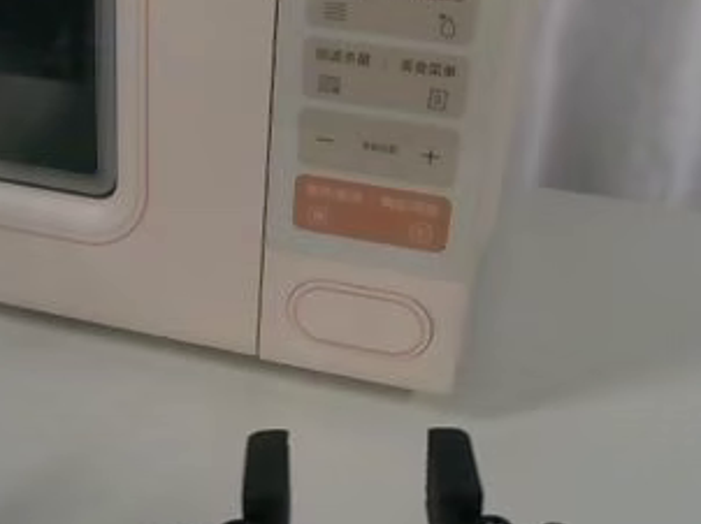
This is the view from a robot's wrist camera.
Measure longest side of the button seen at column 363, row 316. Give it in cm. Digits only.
5.7
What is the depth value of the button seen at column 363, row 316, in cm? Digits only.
35.9
